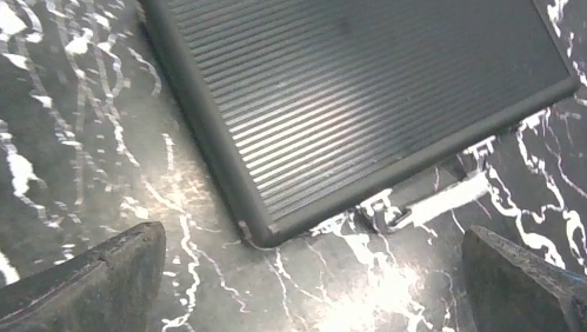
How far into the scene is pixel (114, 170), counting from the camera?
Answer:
Approximately 368 millimetres.
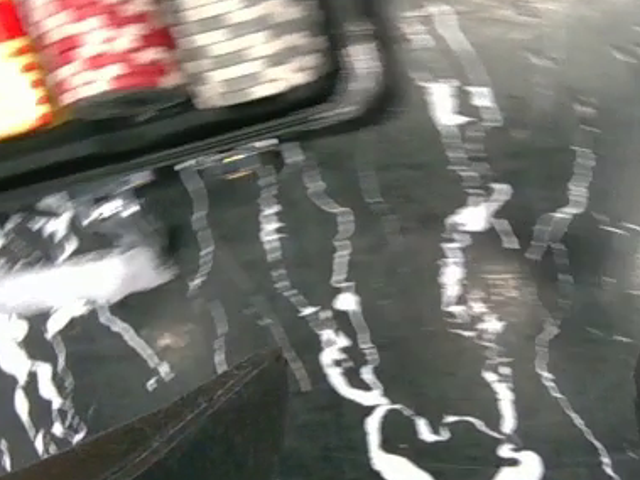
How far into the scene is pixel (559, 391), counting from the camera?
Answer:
Approximately 253 millimetres.
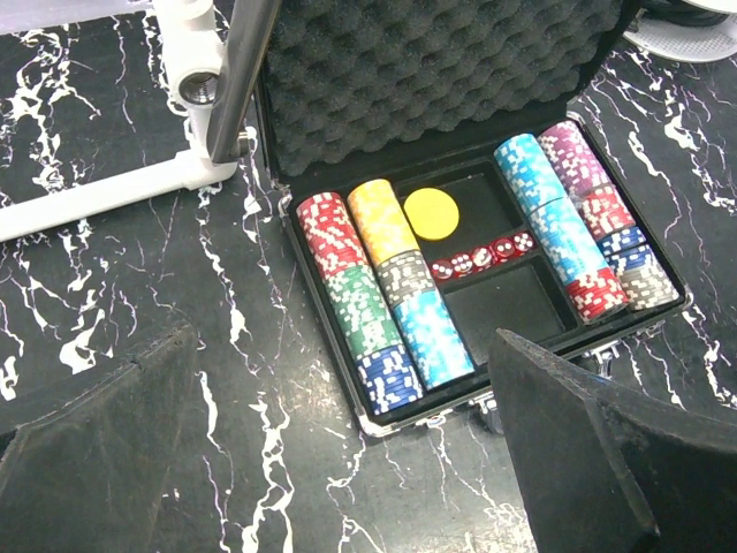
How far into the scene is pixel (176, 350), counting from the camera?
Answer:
Approximately 132 millimetres.
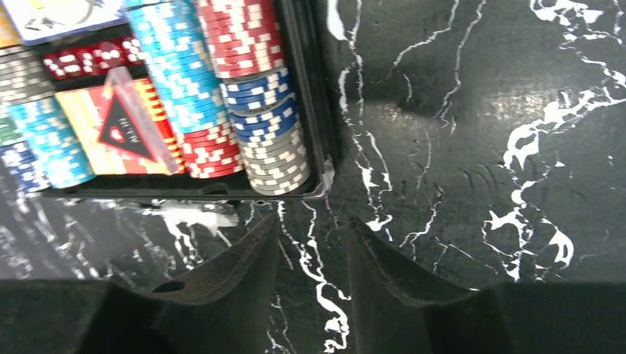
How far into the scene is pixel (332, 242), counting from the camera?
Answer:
Approximately 270 millimetres.
